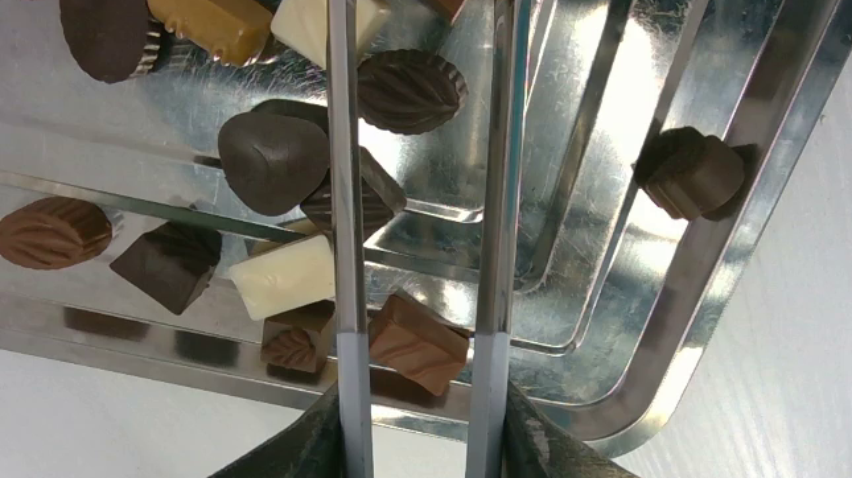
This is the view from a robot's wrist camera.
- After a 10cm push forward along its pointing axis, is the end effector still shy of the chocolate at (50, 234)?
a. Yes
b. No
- b. No
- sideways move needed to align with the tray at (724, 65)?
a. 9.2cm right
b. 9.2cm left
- a. 9.2cm right
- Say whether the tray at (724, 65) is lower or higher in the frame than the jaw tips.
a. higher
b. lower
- a. higher
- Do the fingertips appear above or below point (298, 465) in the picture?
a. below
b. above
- b. above
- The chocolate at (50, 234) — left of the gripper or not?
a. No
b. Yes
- b. Yes
